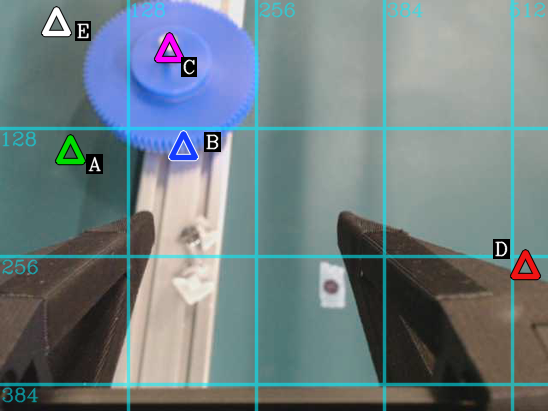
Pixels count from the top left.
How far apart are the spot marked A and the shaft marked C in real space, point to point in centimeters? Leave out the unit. 12.0
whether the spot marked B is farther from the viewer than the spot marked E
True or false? False
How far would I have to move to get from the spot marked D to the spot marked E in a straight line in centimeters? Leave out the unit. 40.4
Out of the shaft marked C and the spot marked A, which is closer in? shaft marked C
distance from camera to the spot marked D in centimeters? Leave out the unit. 38.5
